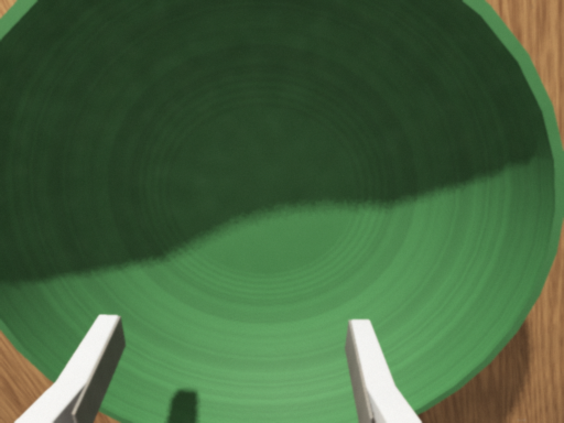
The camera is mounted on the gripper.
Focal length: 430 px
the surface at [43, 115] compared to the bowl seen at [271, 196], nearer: The surface at [43, 115]
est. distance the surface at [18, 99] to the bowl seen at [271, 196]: 95 mm
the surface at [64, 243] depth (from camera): 168 mm
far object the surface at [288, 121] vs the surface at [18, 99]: The surface at [288, 121]
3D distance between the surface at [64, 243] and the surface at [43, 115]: 53 mm
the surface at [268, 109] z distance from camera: 164 mm
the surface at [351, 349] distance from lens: 131 mm
